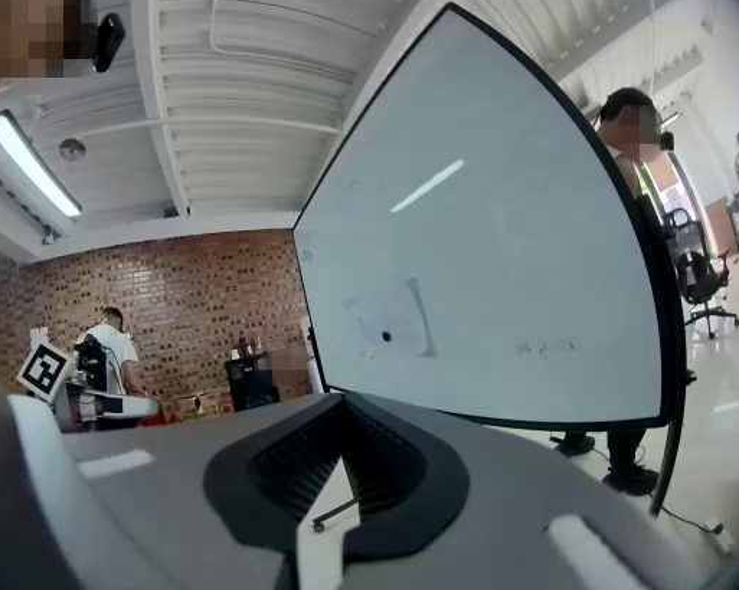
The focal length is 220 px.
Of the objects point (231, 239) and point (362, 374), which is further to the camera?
point (231, 239)

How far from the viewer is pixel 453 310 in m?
0.48

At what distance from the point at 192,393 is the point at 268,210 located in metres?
2.23

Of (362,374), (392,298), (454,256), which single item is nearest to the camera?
(454,256)

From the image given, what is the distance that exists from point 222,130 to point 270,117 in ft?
1.35

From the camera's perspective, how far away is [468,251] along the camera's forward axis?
0.43 meters

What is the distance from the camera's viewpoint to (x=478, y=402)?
0.45 m

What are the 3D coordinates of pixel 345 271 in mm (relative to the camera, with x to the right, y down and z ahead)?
(-89, -87, 791)

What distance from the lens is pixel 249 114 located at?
45.27 inches

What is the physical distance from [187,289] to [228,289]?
430mm

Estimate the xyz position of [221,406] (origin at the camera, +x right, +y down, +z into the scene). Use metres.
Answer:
(-1.462, 1.150, 1.766)

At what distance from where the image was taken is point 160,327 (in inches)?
62.69

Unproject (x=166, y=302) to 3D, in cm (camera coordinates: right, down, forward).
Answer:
(-203.5, 9.8, 165.7)

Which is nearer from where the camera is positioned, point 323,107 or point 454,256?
point 454,256

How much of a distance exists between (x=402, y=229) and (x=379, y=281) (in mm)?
174

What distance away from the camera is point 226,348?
1908 mm

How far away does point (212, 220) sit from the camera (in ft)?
6.57

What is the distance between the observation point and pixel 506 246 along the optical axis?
36.7cm

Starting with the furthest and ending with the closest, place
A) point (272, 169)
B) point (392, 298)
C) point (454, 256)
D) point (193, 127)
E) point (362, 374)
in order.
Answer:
point (272, 169) > point (193, 127) > point (362, 374) > point (392, 298) > point (454, 256)

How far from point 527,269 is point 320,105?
1.79 metres

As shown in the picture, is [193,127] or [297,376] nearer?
[193,127]

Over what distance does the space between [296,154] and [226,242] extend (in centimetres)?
121.5

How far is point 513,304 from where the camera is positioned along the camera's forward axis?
37.2cm
